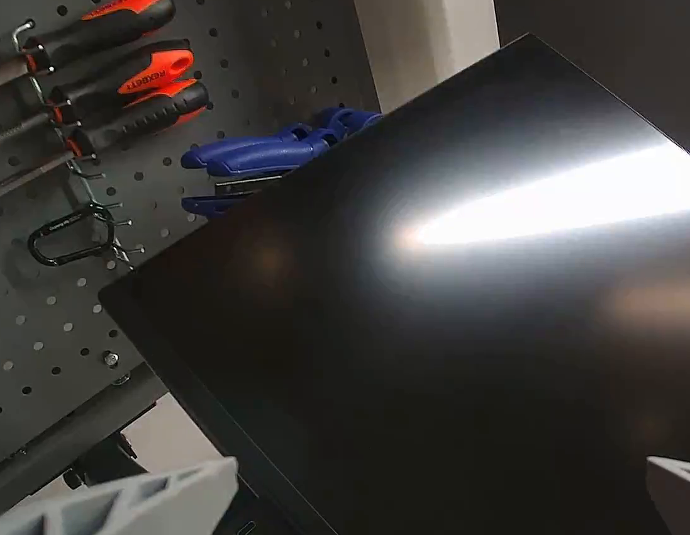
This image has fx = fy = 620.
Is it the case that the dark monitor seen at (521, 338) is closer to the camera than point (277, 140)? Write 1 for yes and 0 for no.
1
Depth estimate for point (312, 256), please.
33.4 cm.
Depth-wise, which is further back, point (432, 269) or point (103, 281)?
Point (103, 281).
